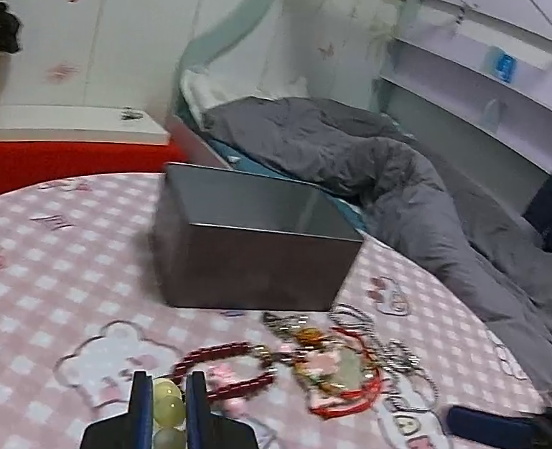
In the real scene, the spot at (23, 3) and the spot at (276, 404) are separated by 166.2 centimetres, point to point.
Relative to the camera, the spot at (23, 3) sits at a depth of 129.6 centimetres.
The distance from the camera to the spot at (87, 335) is 24.4 centimetres.
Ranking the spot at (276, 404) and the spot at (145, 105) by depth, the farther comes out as the spot at (145, 105).
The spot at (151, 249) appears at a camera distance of 34.7 centimetres.
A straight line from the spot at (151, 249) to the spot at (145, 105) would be 160.2 centimetres long.
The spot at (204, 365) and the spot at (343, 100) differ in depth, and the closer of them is the spot at (204, 365).
